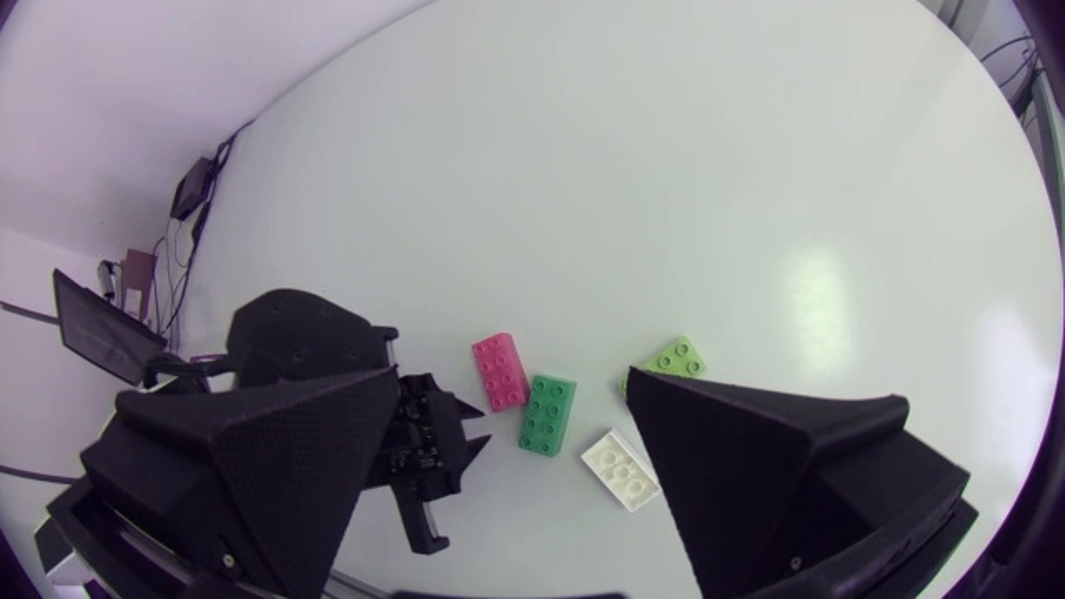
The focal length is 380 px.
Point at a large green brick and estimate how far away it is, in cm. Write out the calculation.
Pixel: (549, 405)
Opposite edges: (526, 411), (567, 420)
Size in pixels = √((567 - 526)² + (420 - 411)²) = 42 px
Actual size ≈ 3.3 cm
Distance from the camera = focal length · actual size / size in pixels = 380 · 3.3 / 42 = 29.9 cm
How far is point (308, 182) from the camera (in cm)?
51.3
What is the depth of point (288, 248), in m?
0.499
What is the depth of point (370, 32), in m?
0.559
